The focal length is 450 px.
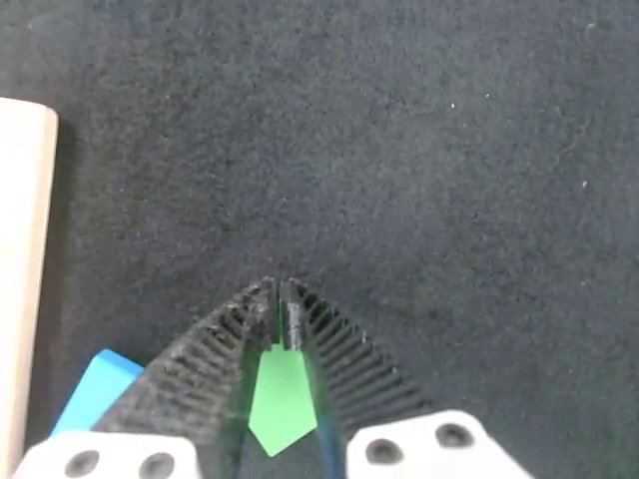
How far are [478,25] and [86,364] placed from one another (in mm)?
151

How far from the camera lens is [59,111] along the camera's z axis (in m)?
0.126

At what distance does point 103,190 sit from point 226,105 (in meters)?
0.042

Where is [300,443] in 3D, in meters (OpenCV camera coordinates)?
(-0.004, 0.062, 0.134)

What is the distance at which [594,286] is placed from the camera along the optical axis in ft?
0.461

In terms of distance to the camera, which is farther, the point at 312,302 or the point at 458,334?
the point at 458,334

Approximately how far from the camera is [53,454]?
0.070m

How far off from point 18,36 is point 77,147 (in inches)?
1.32

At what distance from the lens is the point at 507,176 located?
0.450ft

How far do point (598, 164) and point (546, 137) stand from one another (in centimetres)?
1.9

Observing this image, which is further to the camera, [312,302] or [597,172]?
[597,172]

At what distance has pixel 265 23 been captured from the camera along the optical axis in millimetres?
129

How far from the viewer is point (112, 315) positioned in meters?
0.129

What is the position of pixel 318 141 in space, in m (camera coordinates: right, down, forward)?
(0.001, -0.027, 0.132)

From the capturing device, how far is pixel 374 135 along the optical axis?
133mm

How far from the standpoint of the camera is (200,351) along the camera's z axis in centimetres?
9.5

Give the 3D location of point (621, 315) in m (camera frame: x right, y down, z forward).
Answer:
(0.096, 0.026, 0.142)

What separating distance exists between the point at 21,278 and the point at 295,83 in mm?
92

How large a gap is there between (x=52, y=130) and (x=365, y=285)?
0.098 m

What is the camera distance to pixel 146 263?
0.424 ft
